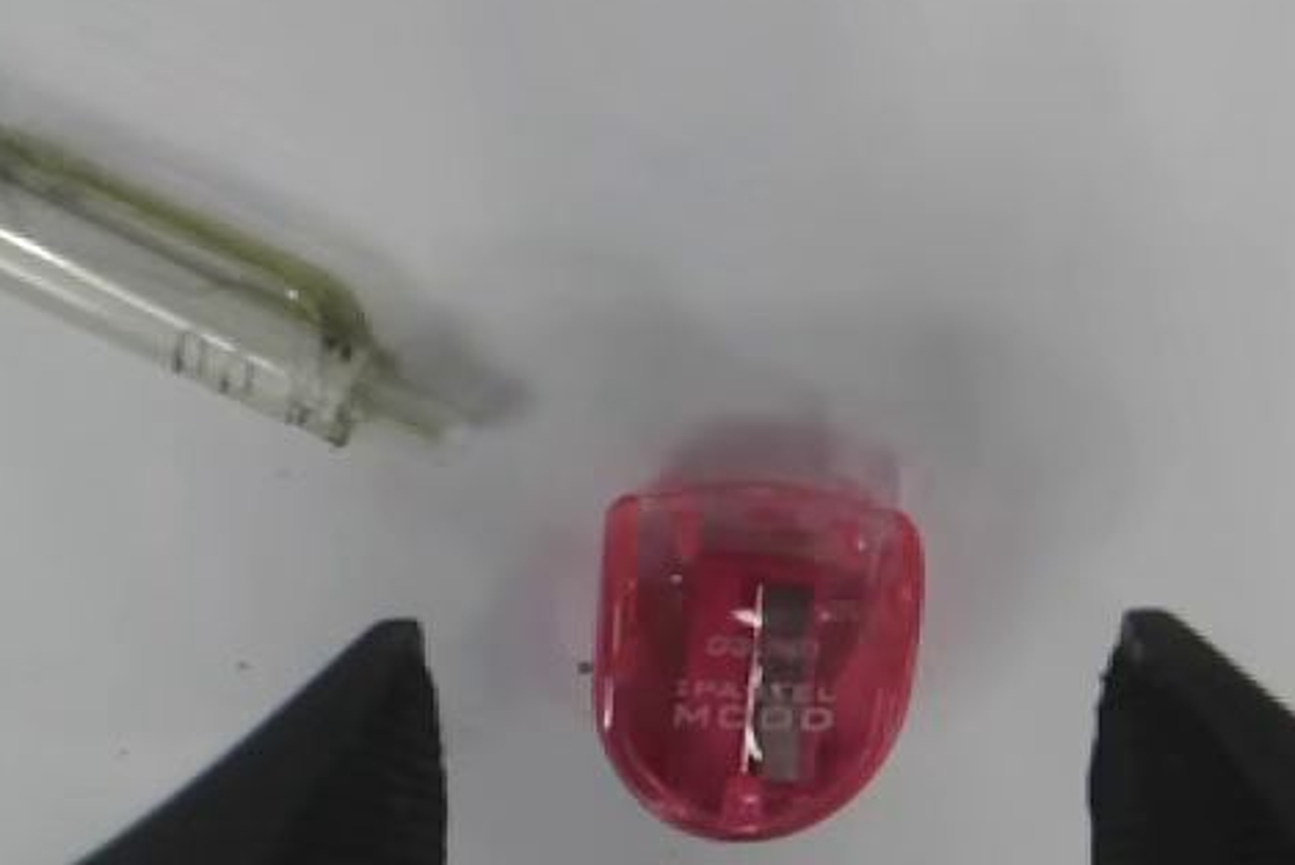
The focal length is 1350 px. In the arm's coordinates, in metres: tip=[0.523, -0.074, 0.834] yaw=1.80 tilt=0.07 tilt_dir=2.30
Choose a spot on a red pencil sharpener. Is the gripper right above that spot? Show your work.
Red pencil sharpener: at (755, 664)
Going straight down, the gripper lands at: (737, 465)
Gap right in the image ≈ 0.001 m
Gap up in the image ≈ -0.019 m
Image right, in the arm's axes = (cos(yaw), sin(yaw)) = (cos(1.80), sin(1.80)) = (-0.227, 0.974)
Image up, in the arm's axes = (-sin(yaw), cos(yaw)) = (-0.974, -0.227)
Move = gap right × image right + gap up × image up = 0.001 × (-0.227, 0.974) + (-0.019) × (-0.974, -0.227) = (0.018, 0.005) m
New position = tip + move = (0.523, -0.074) + (0.018, 0.005) = (0.541, -0.069) m
Length of the move = √(0.018² + 0.005²) = 0.019 m
Lined up (within 0.02 m)? 0.019 < 0.02, so yes
